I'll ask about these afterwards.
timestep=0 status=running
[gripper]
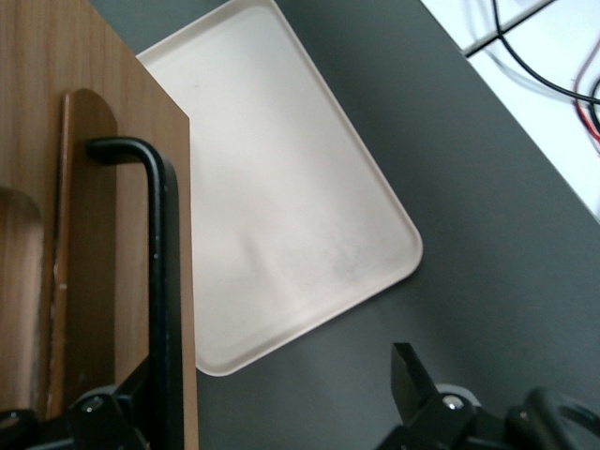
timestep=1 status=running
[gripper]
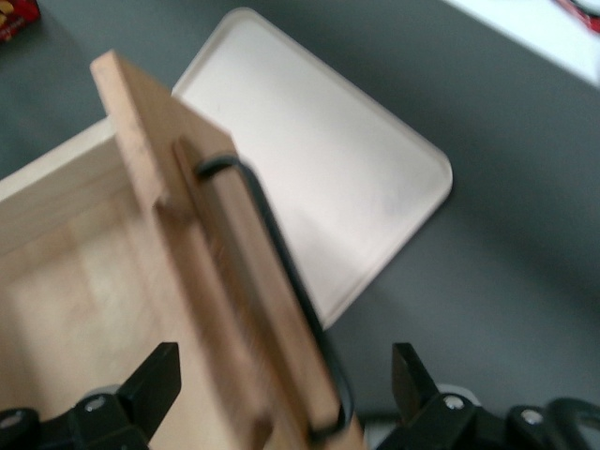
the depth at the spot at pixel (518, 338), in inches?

That's 16.2 in.

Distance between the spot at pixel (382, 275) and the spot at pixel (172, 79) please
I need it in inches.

Around 16.0 in, point to point.

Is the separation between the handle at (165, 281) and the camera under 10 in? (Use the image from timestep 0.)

yes

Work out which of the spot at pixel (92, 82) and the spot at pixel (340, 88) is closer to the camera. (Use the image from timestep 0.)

The spot at pixel (92, 82) is closer.

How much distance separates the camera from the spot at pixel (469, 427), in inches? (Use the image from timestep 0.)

Roughly 3.4 in.

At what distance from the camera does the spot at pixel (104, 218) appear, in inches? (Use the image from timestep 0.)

Around 6.3 in.

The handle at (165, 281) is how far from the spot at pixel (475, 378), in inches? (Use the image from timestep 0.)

Looks like 13.4 in.

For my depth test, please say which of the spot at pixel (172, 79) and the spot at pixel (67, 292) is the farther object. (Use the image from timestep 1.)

The more distant is the spot at pixel (172, 79).

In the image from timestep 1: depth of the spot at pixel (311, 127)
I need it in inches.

That's 18.6 in.

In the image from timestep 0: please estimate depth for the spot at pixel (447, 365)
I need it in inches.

It's about 14.0 in away.

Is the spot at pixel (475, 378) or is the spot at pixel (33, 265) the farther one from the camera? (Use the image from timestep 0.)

The farther one is the spot at pixel (475, 378).

